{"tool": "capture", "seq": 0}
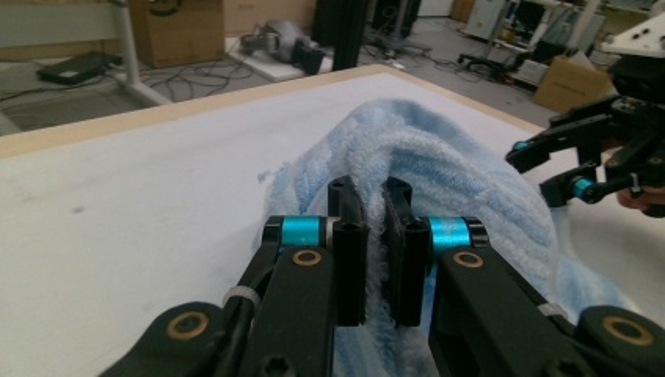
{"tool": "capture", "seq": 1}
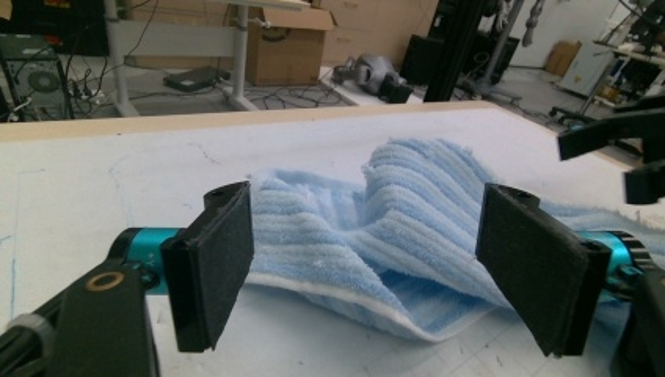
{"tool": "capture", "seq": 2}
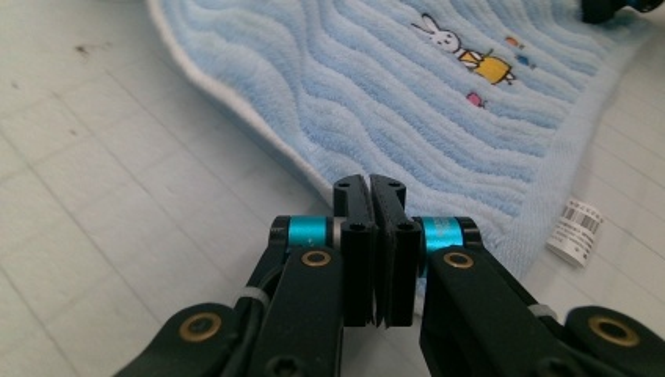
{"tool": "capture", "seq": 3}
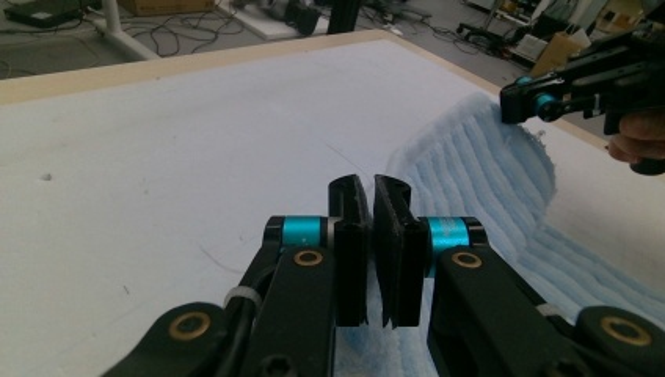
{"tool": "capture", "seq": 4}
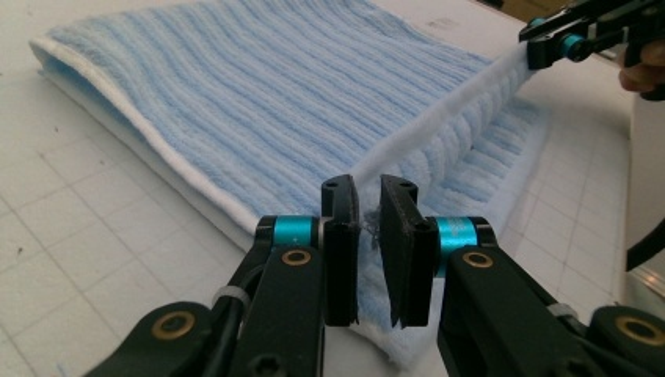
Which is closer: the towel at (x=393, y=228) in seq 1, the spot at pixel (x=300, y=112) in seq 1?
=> The towel at (x=393, y=228) in seq 1.
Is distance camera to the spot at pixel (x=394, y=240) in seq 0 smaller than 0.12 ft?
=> No.
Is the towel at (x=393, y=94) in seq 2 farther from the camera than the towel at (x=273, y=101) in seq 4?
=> No.
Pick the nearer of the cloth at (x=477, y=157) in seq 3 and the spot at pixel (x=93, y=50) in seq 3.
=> The cloth at (x=477, y=157) in seq 3.
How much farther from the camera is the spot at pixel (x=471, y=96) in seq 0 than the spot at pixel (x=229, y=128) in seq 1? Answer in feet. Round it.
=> 8 ft.
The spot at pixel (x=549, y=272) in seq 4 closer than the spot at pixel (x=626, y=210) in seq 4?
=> Yes.
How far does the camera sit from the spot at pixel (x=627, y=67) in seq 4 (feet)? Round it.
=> About 1 ft.
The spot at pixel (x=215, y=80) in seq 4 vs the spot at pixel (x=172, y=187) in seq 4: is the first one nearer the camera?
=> No.
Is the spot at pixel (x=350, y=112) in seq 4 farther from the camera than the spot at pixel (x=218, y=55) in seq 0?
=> No.
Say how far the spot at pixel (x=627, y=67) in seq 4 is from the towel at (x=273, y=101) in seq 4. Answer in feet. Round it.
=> About 1 ft.
